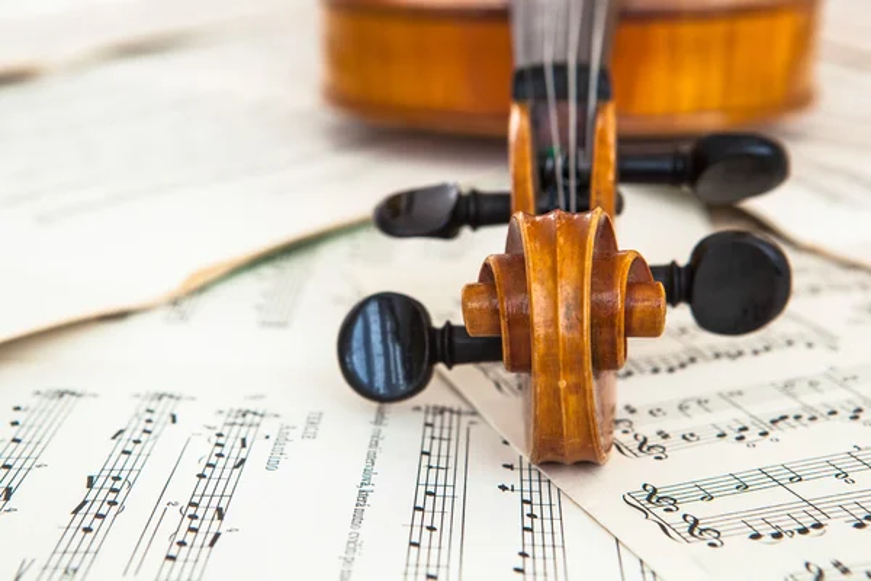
distance camera the point at 513,313
Use centimetres.
From the viewpoint of this photo, the point at 513,313 is 29.7 centimeters away.
distance camera the black tuning peg at 447,212
Use centimetres.
From the viewpoint of this photo, the black tuning peg at 447,212 is 35.1 centimeters away.
distance camera the point at 109,297
Use centimetres.
From the viewpoint of this photo, the point at 109,297 is 41.2 centimeters away.
distance camera the point at 559,426
Use centimetres.
From the viewpoint of this photo, the point at 559,426 is 30.4 centimeters away.
distance camera the point at 800,451
Use centimetres.
From the viewpoint of this photo, the point at 800,451 is 33.7 centimeters away.
